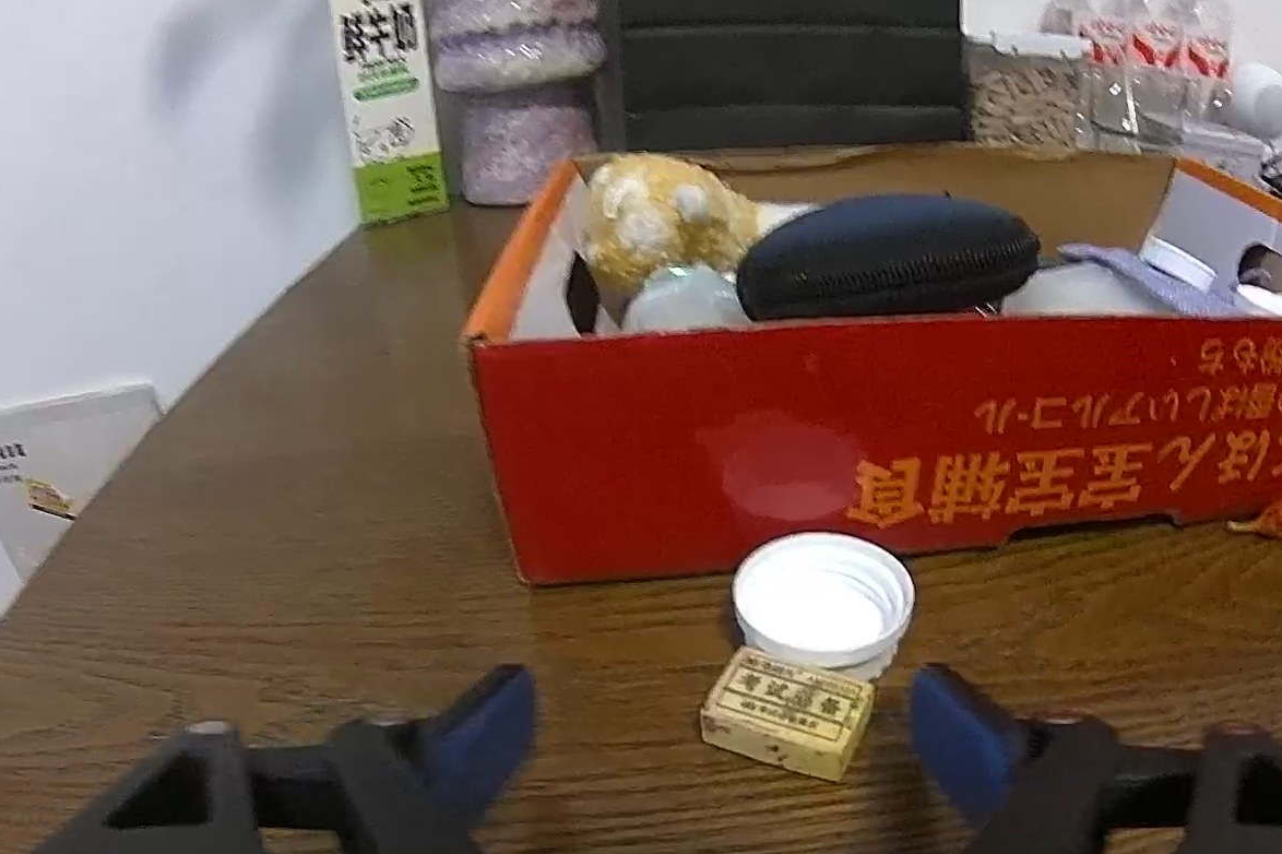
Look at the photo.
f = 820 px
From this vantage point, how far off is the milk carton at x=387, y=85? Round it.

It's roughly 55 cm from the lens.

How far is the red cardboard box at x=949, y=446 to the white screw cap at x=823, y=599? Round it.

They're about 5 cm apart.

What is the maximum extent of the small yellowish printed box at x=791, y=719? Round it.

Maybe 3 cm.

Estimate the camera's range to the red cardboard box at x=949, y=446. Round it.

20 cm.

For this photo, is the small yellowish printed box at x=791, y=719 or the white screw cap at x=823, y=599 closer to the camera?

The nearer one is the small yellowish printed box.

